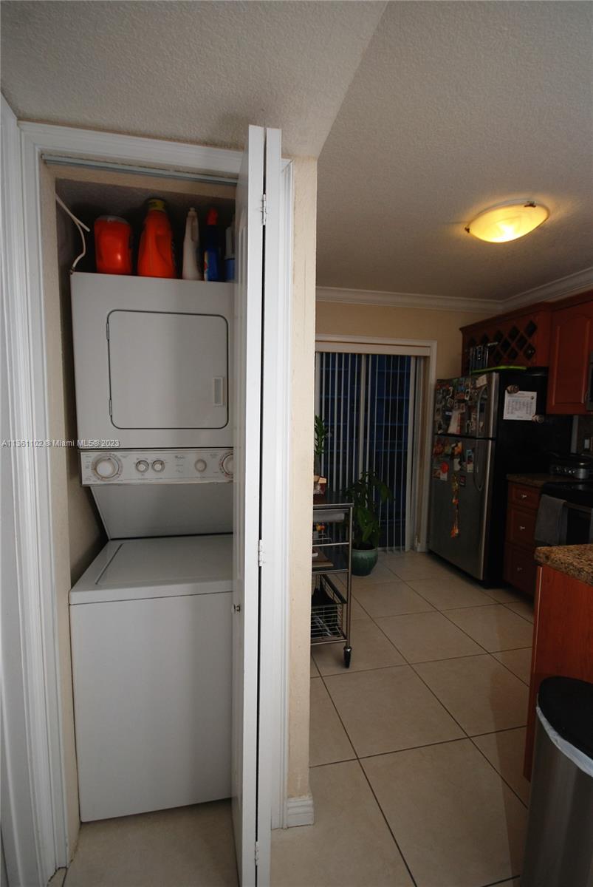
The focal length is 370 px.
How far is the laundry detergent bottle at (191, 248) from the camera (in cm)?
129.3
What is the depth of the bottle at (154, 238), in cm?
129.0
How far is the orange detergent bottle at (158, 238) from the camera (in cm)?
129.0
